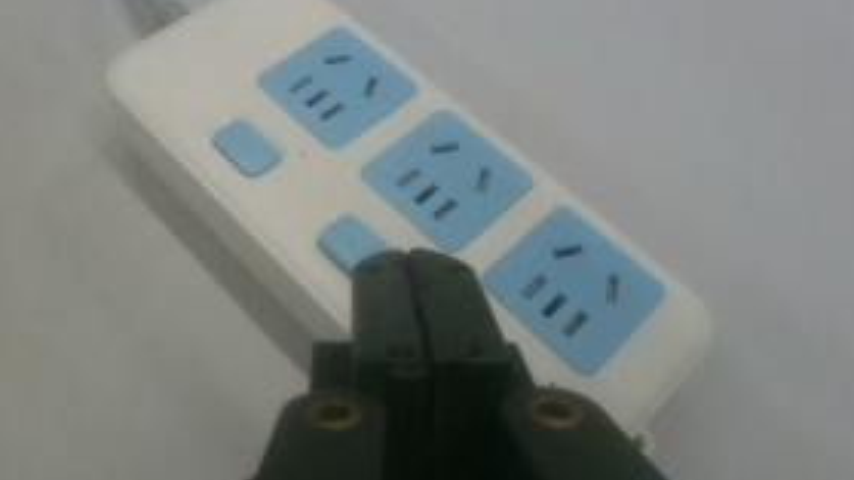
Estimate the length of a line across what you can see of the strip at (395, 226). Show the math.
Physical size: about 16.5 cm
Edges: (155, 34), (642, 424)
Apparent size = sqrt((642 - 155)^2 + (424 - 34)^2) = 624 px
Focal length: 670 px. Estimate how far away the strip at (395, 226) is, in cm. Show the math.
Distance from the camera = focal length * physical size / apparent size = 670 * 16.5 / 624 = 17.7 cm
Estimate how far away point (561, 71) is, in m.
0.235
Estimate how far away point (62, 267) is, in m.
0.188
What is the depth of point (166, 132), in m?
0.176
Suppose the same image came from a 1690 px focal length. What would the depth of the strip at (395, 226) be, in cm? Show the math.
Distance from the camera = focal length * physical size / apparent size = 1690 * 16.5 / 624 = 44.7 cm
